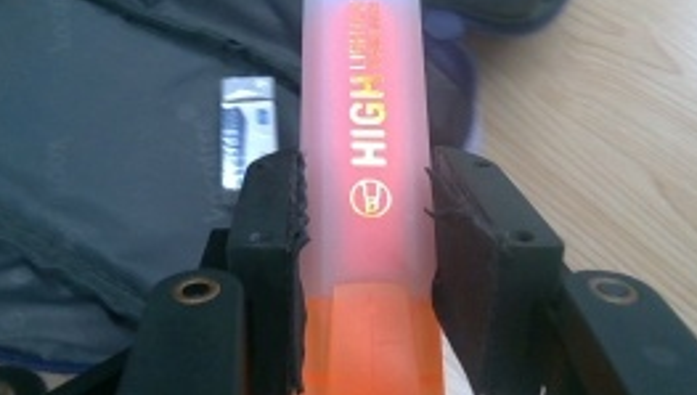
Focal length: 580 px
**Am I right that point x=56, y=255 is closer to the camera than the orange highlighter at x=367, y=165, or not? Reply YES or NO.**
NO.

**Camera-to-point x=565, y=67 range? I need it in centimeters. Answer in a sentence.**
It's 22.2 cm away.

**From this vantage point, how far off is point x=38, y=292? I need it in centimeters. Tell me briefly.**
Looks like 16.3 cm.

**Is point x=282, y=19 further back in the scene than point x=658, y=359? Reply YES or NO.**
YES.

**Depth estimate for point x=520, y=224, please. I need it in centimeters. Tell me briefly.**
About 7.7 cm.

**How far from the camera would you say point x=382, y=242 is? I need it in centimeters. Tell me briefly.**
Depth: 9.1 cm.

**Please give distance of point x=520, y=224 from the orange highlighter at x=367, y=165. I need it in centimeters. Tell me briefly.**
Around 2.8 cm.

